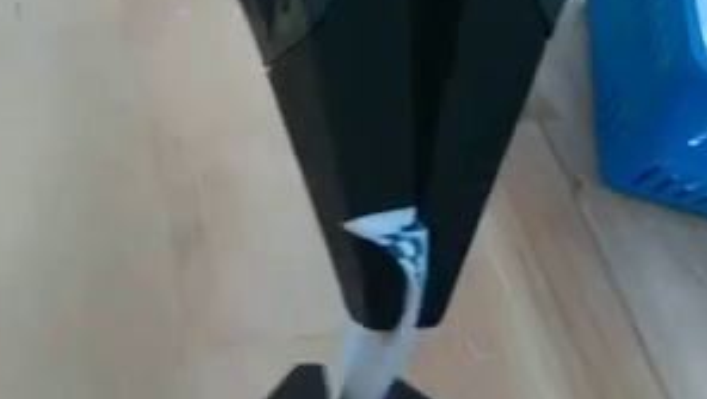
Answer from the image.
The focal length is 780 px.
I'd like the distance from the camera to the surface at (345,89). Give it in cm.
7.6 centimeters
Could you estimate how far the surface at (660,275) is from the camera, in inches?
8.8 inches
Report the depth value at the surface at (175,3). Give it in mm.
221 millimeters
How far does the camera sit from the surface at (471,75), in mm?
80 millimeters
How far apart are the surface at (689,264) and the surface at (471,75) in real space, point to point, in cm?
17.4 centimeters
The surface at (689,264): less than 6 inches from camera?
no
